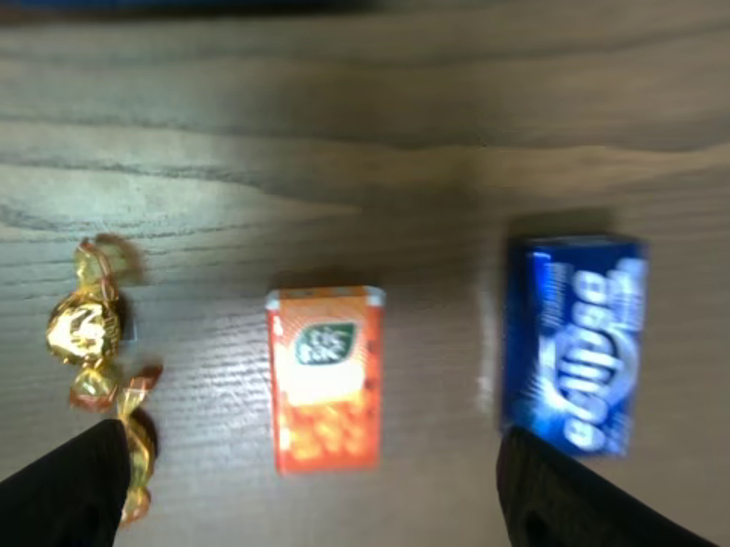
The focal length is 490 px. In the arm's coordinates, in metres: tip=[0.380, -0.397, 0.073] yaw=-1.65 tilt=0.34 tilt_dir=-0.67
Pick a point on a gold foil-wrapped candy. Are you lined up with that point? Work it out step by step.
Gold foil-wrapped candy: at (88, 335)
Going straight down, the gripper lands at: (278, 352)
Gap right in the image ≈ -0.059 m
Gap up in the image ≈ 0.006 m
Image right, in the arm's axes = (cos(yaw), sin(yaw)) = (cos(-1.65), sin(-1.65)) = (-0.079, -0.997)
Image up, in the arm's axes = (-sin(yaw), cos(yaw)) = (0.997, -0.079)
Move = gap right · image right + gap up · image up = -0.059 · (-0.079, -0.997) + 0.006 · (0.997, -0.079) = (0.011, 0.058) m
Goal = tip + move = (0.380, -0.397) + (0.011, 0.058) = (0.391, -0.339) m
Distance to move = √(0.011² + 0.058²) = 0.059 m
Lined up (within 0.02 m)? 0.059 ≥ 0.02, so no
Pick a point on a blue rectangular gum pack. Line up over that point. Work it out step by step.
Blue rectangular gum pack: at (572, 365)
Going straight down, the gripper lands at: (278, 352)
Gap right in the image ≈ 0.095 m
Gap up in the image ≈ -0.006 m
Image right, in the arm's axes = (cos(yaw), sin(yaw)) = (cos(-1.65), sin(-1.65)) = (-0.079, -0.997)
Image up, in the arm's axes = (-sin(yaw), cos(yaw)) = (0.997, -0.079)
Move = gap right · image right + gap up · image up = 0.095 · (-0.079, -0.997) + (-0.006) · (0.997, -0.079) = (-0.013, -0.094) m
Goal = tip + move = (0.380, -0.397) + (-0.013, -0.094) = (0.367, -0.491) m
Distance to move = √((-0.013)² + (-0.094)²) = 0.095 m
Lined up before the move (within 0.02 m)? 0.095 ≥ 0.02, so no
